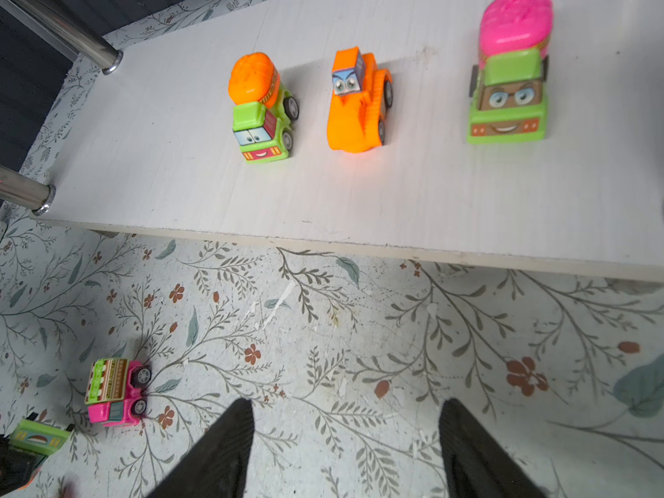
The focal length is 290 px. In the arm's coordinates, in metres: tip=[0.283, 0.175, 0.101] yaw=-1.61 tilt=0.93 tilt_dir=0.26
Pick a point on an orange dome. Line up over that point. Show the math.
Orange dome: at (255, 77)
Spot straight below the gripper: (399, 398)
Gap right in the picture ≈ -0.046 m
Gap up in the picture ≈ 0.151 m
Picture right, in the arm's axes = (cos(yaw), sin(yaw)) = (cos(-1.61), sin(-1.61)) = (-0.039, -0.999)
Picture up, in the arm's axes = (-sin(yaw), cos(yaw)) = (0.999, -0.039)
Move = gap right * picture right + gap up * picture up = -0.046 * (-0.039, -0.999) + 0.151 * (0.999, -0.039) = (0.153, 0.040) m
Goal = tip + move = (0.283, 0.175) + (0.153, 0.040) = (0.436, 0.215) m
Length of the move = sqrt(0.153^2 + 0.040^2) = 0.158 m
Lined up already (within 0.02 m)? 0.158 >= 0.02, so no
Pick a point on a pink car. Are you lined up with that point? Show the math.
Pink car: at (118, 379)
Spot straight below the gripper: (399, 398)
Gap right in the picture ≈ -0.217 m
Gap up in the picture ≈ 0.011 m
Picture right, in the arm's axes = (cos(yaw), sin(yaw)) = (cos(-1.61), sin(-1.61)) = (-0.039, -0.999)
Picture up, in the arm's axes = (-sin(yaw), cos(yaw)) = (0.999, -0.039)
Move = gap right * picture right + gap up * picture up = -0.217 * (-0.039, -0.999) + 0.011 * (0.999, -0.039) = (0.019, 0.216) m
Goal = tip + move = (0.283, 0.175) + (0.019, 0.216) = (0.302, 0.391) m
Length of the move = sqrt(0.019^2 + 0.216^2) = 0.217 m
Lined up (within 0.02 m)? 0.217 >= 0.02, so no
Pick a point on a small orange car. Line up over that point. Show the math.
Small orange car: at (363, 84)
Spot straight below the gripper: (399, 398)
Gap right in the picture ≈ 0.012 m, after correcting for the viewing angle (in raw pixels, the point is left of the landing spot)
Gap up in the picture ≈ 0.135 m
Picture right, in the arm's axes = (cos(yaw), sin(yaw)) = (cos(-1.61), sin(-1.61)) = (-0.039, -0.999)
Picture up, in the arm's axes = (-sin(yaw), cos(yaw)) = (0.999, -0.039)
Move = gap right * picture right + gap up * picture up = 0.012 * (-0.039, -0.999) + 0.135 * (0.999, -0.039) = (0.134, -0.017) m
Goal = tip + move = (0.283, 0.175) + (0.134, -0.017) = (0.417, 0.158) m
Length of the move = sqrt(0.134^2 + (-0.017)^2) = 0.135 m
Lined up already (within 0.02 m)? 0.135 >= 0.02, so no
